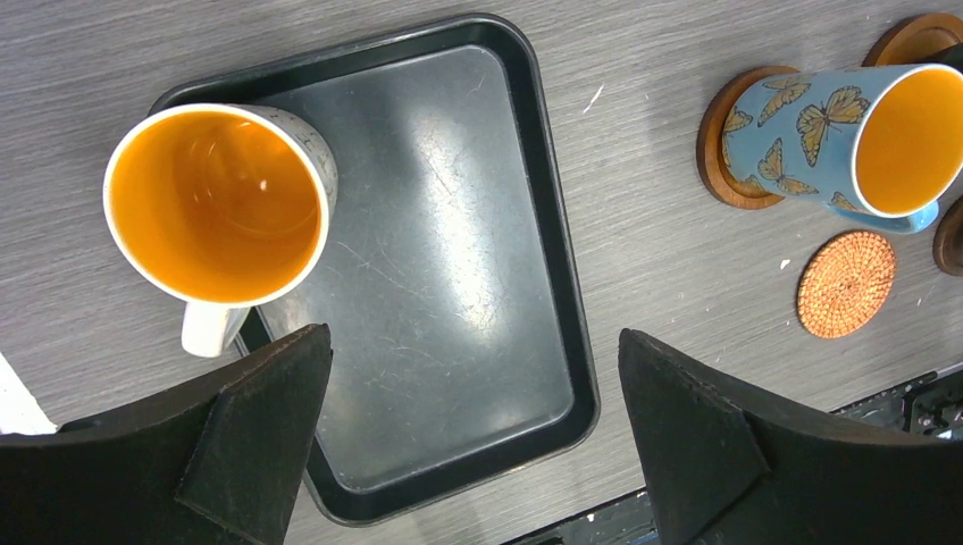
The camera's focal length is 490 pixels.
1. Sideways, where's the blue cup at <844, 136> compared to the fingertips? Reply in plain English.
Roughly 20.7 cm to the right.
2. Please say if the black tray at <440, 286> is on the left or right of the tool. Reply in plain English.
Left, no doubt.
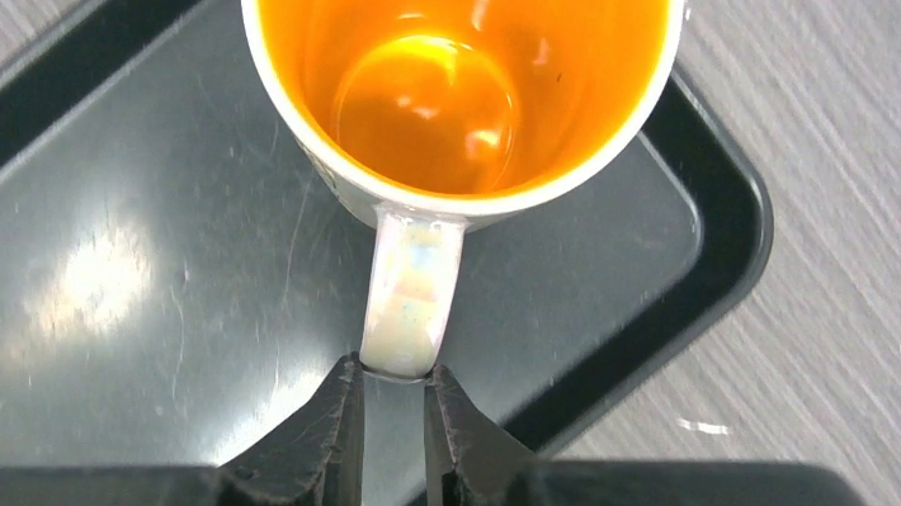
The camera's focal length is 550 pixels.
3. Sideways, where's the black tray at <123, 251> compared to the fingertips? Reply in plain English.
Roughly 11.2 cm to the left.
